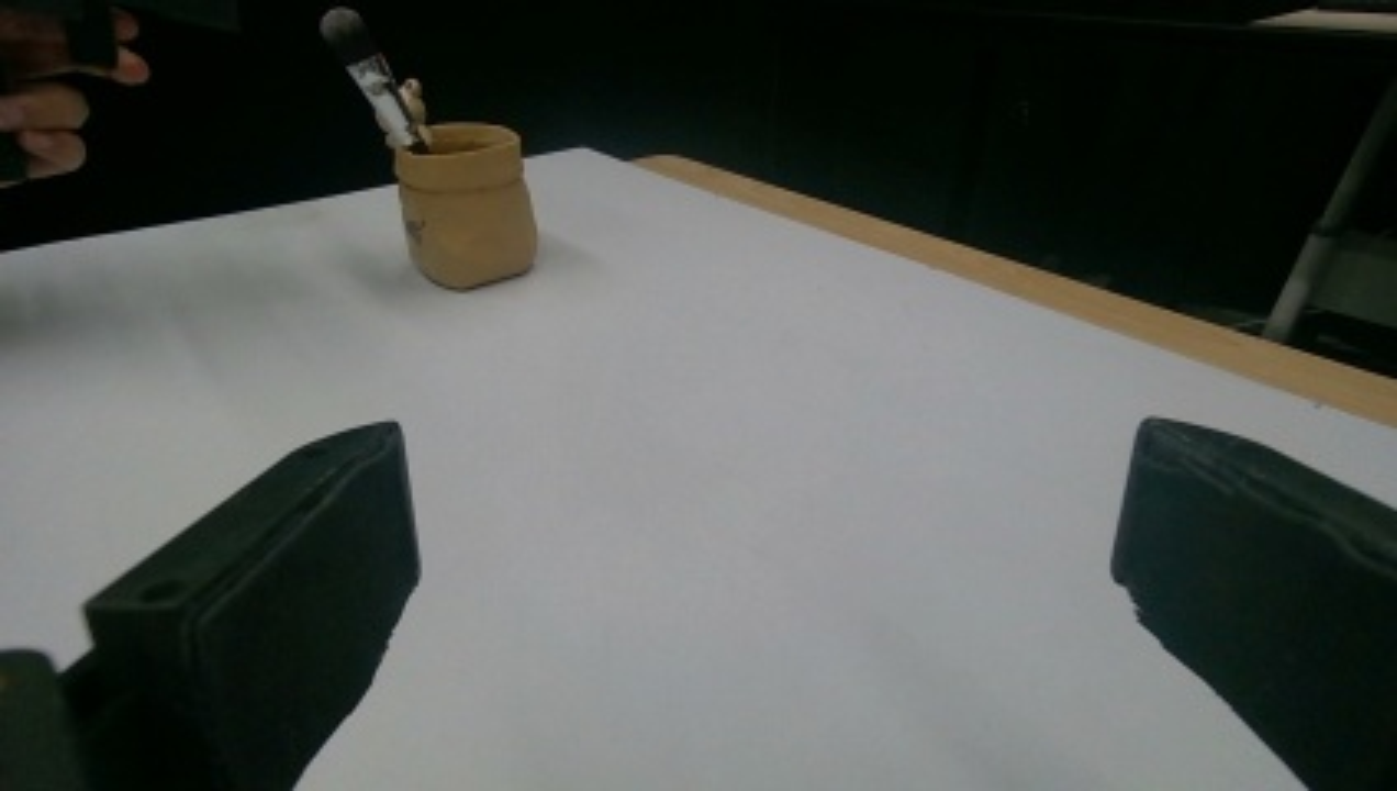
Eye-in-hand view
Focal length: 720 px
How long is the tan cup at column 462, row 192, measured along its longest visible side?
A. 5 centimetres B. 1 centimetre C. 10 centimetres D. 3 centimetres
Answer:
C. 10 centimetres
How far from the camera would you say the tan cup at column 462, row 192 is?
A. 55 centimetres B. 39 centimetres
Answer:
B. 39 centimetres
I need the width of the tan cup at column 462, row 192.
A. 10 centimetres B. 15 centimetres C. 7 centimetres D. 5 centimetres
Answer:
C. 7 centimetres
